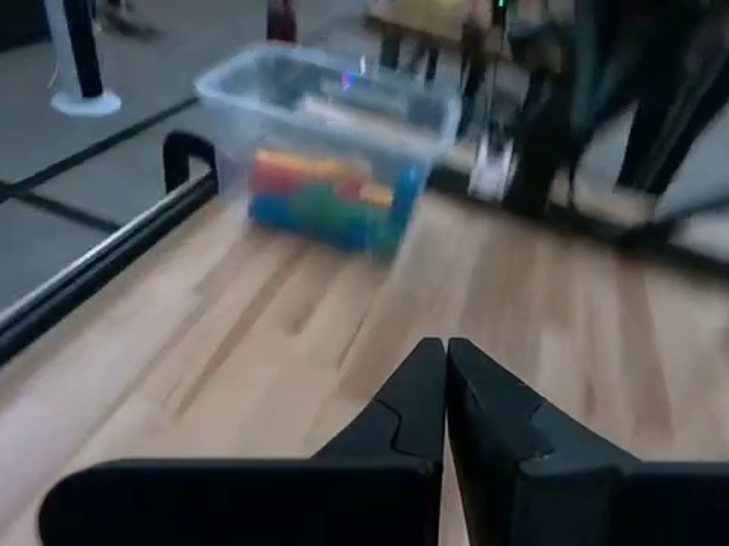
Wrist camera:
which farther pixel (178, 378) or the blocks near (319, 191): the blocks near (319, 191)
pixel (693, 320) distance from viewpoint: 56.3 cm
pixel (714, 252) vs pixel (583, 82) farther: pixel (714, 252)
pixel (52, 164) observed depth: 213.4 cm
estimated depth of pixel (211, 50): 344.3 cm
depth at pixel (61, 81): 255.2 cm
